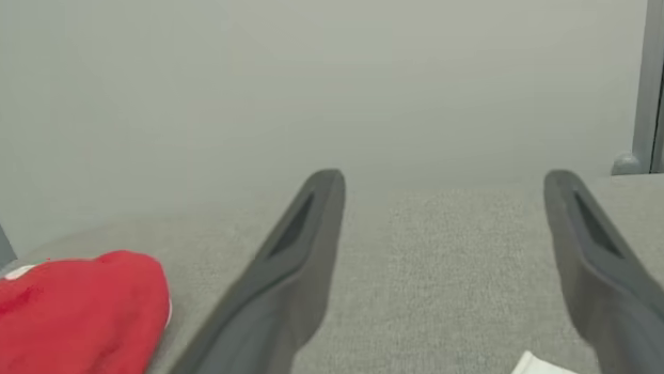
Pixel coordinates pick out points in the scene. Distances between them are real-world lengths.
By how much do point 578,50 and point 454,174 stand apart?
237 mm

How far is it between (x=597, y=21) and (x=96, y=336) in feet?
1.93

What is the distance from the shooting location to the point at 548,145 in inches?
26.34

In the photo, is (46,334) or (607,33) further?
(607,33)

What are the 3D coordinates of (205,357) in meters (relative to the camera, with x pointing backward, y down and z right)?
(-0.072, 0.021, -0.015)

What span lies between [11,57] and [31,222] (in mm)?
267

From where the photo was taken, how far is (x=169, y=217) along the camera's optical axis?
0.48 metres

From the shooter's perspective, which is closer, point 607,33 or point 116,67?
point 607,33

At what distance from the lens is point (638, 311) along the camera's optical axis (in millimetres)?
67

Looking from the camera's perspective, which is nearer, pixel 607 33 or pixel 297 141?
pixel 607 33

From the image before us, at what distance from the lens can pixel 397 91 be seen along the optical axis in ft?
2.23

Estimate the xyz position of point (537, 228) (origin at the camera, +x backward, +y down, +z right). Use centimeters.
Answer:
(-34.7, 3.0, 14.2)

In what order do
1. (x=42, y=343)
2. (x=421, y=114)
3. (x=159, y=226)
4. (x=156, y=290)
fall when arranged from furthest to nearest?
(x=421, y=114), (x=159, y=226), (x=156, y=290), (x=42, y=343)

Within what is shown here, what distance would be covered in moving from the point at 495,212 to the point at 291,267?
0.32m

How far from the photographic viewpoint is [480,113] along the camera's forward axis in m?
0.67

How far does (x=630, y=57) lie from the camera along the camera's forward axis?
588 millimetres

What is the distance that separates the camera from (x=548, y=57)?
0.61 m

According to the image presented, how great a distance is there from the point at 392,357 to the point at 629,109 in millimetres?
532

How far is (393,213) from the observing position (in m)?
0.41

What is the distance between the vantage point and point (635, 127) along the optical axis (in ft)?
2.06

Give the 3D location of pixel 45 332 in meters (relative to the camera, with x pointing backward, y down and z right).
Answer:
(-0.299, 0.072, -0.139)

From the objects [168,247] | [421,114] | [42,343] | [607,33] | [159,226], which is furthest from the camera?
[421,114]

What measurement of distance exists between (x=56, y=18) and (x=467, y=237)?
0.63 m
